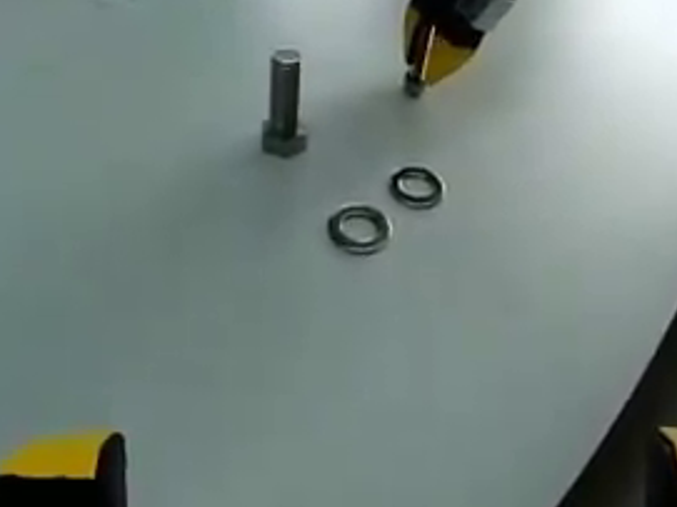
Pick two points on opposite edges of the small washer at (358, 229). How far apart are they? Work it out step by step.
True size ≈ 3.6 cm
Edge pixels: (328, 229), (390, 229)
Size in the image = 390 − 328 = 62 px
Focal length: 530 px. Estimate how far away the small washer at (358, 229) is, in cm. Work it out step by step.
Depth = focal length × true size ÷ size in the image = 530 × 3.6 ÷ 62 = 30.8 cm
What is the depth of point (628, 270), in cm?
30.6
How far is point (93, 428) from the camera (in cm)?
19.4
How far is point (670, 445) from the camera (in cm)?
9.5
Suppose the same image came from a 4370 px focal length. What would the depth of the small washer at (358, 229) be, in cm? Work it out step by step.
Depth = focal length × true size ÷ size in the image = 4370 × 3.6 ÷ 62 = 253.7 cm
